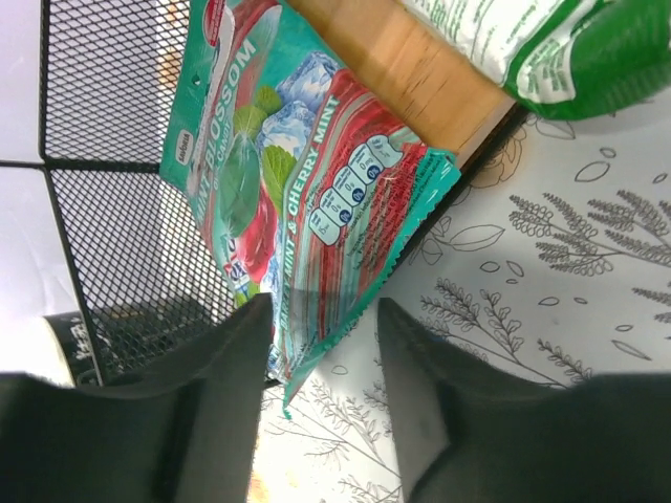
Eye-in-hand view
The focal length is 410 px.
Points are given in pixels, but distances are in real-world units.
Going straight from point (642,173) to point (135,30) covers 0.344 meters.
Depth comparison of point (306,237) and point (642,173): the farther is point (306,237).
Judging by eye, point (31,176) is 0.318 meters from the camera.
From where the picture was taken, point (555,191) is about 0.123 meters away.
